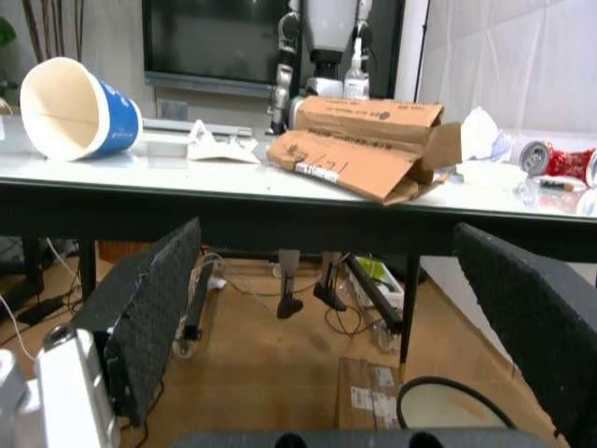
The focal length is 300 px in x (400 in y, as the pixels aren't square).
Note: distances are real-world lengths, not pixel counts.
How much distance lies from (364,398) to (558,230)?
0.694m

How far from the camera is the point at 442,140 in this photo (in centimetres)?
28.7

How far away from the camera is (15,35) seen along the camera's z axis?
2069 mm

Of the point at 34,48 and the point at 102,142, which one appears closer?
the point at 102,142

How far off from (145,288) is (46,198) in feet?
0.853

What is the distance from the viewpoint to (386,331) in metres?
1.458

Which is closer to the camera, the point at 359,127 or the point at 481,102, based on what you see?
the point at 359,127

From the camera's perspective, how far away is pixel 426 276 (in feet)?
7.107

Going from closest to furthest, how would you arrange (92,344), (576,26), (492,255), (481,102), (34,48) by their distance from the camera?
(92,344), (492,255), (576,26), (481,102), (34,48)

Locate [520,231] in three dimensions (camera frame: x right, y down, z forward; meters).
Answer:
(0.241, 0.003, 0.319)

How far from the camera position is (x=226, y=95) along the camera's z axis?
97.34 inches

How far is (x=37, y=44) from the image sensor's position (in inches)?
78.35

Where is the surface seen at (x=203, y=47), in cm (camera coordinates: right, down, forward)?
(-69.9, -104.1, 229.8)

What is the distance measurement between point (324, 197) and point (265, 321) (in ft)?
4.555

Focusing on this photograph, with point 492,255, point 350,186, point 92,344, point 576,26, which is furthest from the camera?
point 576,26

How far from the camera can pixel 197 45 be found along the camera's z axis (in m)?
2.293

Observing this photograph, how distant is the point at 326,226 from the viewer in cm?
30.2

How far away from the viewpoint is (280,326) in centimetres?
158.9

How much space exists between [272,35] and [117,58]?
4.064 feet

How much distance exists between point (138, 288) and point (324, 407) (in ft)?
3.945

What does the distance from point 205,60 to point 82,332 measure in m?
2.540

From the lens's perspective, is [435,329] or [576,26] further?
[435,329]

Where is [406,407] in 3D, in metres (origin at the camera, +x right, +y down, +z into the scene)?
(0.230, 0.277, 0.622)
